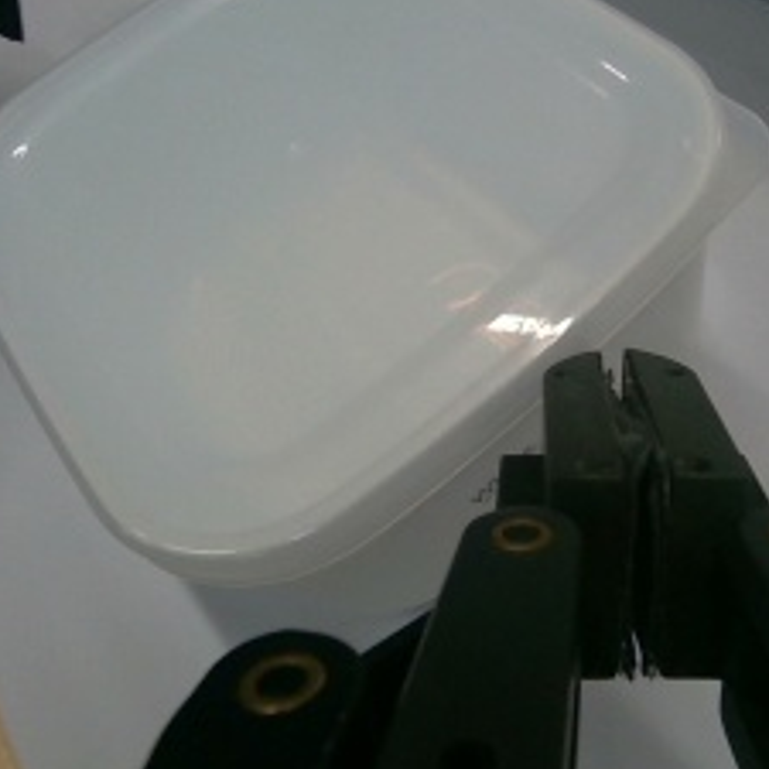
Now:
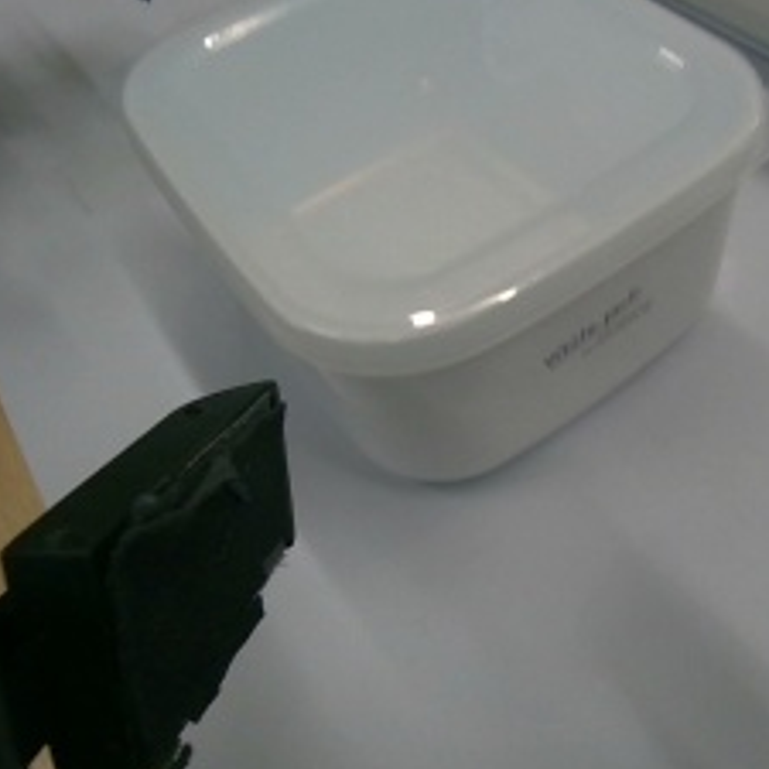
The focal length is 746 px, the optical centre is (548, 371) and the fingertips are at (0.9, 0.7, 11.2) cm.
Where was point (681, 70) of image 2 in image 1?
[620, 92]
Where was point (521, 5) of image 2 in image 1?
[415, 23]
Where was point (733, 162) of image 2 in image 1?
[690, 222]
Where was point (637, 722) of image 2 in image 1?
out of view
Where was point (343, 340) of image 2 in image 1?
[188, 553]
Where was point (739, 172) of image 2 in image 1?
[705, 232]
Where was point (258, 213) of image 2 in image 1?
[87, 373]
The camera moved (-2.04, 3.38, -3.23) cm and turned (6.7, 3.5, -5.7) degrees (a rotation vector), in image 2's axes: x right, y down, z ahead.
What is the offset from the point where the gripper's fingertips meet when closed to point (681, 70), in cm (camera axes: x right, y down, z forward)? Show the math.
Same point in image 1: (620, 92)
Lens distortion: small
Corrected for the turn = (620, 92) rotated by (-6.7, -3.5, 5.7) degrees = (595, 195)
Shift in y = 195 − 70 = 125 px
Pixels from centre = 195 − 371 = -176 px
Depth = (focal length × move down − pixels from centre × move ahead) / shift = (746 × 3.38 − (-176) × (-3.23)) / 125 = (2521.48 − 568.48) / 125 = 1953 / 125 = 15.6 cm
Right of the camera = (x − centre x) × depth / focal length = (681 − 548) × 15.6 / 746 = 2.8 cm
Down from the camera = (y − centre y) × depth / focal length = (70 − 371) × 15.6 / 746 = -6.3 cm
Offset = (right, down, depth) − fingertips = (2.8, -6.3, 15.6) − (0.9, 0.7, 11.2) = (1.9, -7.0, 4.4) cm
Between the fingers? no
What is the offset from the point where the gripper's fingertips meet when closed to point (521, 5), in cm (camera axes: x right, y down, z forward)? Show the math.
Same point in image 1: (415, 23)
Lens distortion: small
Corrected for the turn = (415, 23) rotated by (-6.7, -3.5, 5.7) degrees = (405, 108)
Shift in x = 405 − 521 = -116 px
Pixels from centre = 405 − 548 = -143 px
Depth = (focal length × move right − pixels from centre × move ahead) / shift = (746 × (-2.04) − (-143) × (-3.23)) / (-116) = (-1521.84 − 461.89) / (-116) = -1983.73 / (-116) = 17.1 cm
Right of the camera = (x − centre x) × depth / focal length = (521 − 548) × 17.1 / 746 = -0.6 cm
Down from the camera = (y − centre y) × depth / focal length = (5 − 371) × 17.1 / 746 = -8.4 cm
Offset = (right, down, depth) − fingertips = (-0.6, -8.4, 17.1) − (0.9, 0.7, 11.2) = (-1.5, -9.1, 5.9) cm
Between the fingers? no
